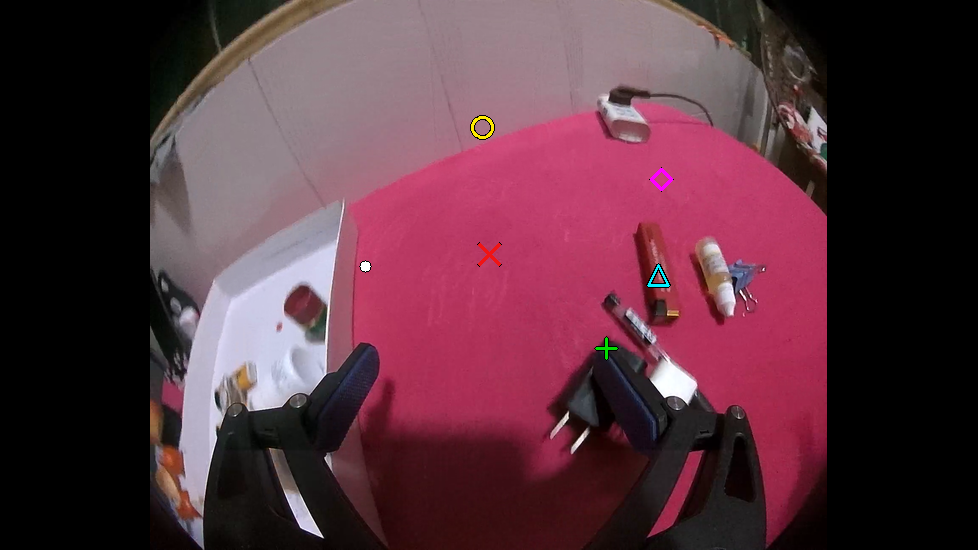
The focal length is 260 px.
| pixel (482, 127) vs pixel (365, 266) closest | pixel (365, 266) |
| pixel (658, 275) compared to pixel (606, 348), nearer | pixel (606, 348) |
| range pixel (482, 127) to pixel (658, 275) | 27.7 cm |
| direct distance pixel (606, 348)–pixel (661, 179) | 21.3 cm |
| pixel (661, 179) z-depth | 20.8 cm |
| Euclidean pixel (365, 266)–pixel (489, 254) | 11.1 cm |
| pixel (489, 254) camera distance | 19.1 cm |
